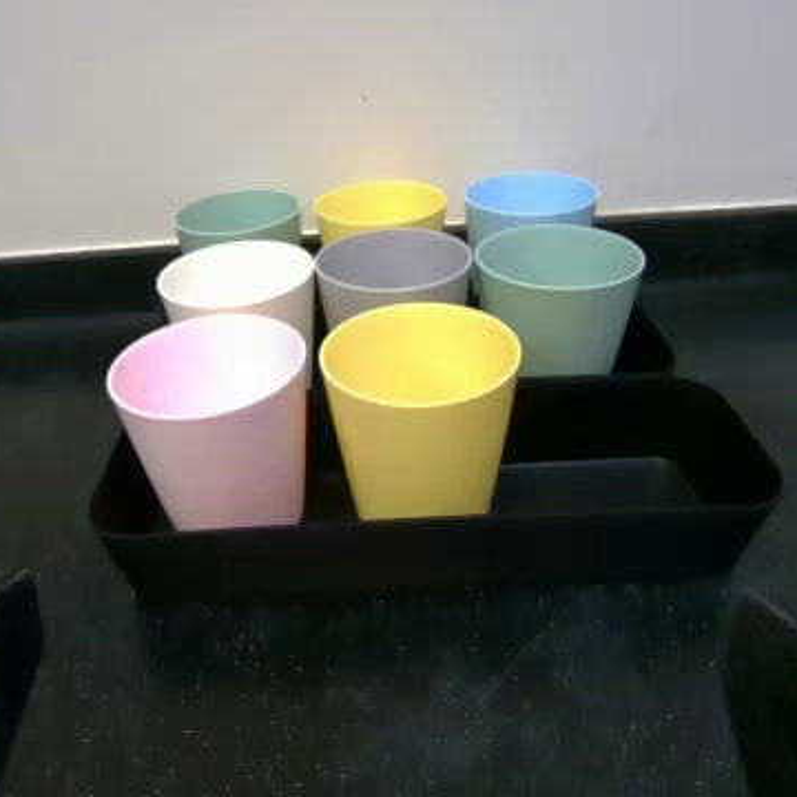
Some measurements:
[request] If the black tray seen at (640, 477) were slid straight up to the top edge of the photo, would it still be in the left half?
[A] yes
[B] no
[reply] B
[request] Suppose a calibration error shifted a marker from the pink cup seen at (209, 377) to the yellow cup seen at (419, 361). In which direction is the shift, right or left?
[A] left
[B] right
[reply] B
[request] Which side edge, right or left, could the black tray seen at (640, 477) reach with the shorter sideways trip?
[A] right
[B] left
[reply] A
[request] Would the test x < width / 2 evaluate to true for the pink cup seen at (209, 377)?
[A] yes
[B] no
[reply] A
